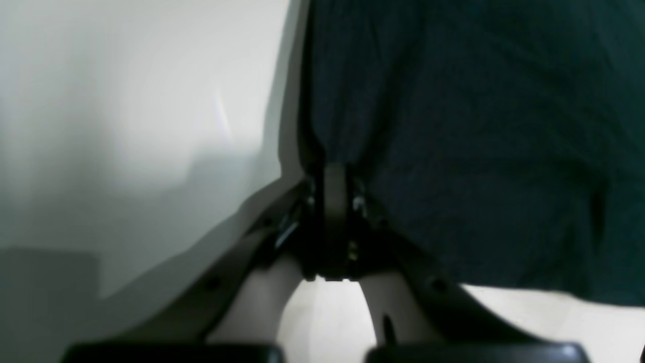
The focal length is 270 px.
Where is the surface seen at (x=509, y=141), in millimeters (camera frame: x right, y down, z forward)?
(104, -24, 156)

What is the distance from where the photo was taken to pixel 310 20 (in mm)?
138

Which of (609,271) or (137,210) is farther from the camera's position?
(609,271)

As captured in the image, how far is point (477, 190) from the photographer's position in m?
0.151

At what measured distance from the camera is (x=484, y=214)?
0.498ft

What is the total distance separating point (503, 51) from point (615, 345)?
0.727 feet

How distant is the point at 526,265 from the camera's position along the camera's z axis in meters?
0.157

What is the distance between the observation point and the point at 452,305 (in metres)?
0.057

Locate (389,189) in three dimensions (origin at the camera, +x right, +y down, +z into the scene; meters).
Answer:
(0.031, 0.003, 0.138)

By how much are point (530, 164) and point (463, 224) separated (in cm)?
5.6

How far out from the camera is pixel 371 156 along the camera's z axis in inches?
5.31

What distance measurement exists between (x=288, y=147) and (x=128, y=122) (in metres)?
0.069

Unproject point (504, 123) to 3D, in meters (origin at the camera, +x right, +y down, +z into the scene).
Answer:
(0.101, -0.035, 0.155)

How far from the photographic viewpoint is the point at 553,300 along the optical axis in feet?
0.576

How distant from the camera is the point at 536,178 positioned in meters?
0.160

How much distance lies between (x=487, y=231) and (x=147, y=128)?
178 millimetres

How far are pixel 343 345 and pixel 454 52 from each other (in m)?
0.168

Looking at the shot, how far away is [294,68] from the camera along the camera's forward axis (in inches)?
5.37

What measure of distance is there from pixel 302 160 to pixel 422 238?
75 mm

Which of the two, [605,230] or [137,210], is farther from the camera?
[605,230]
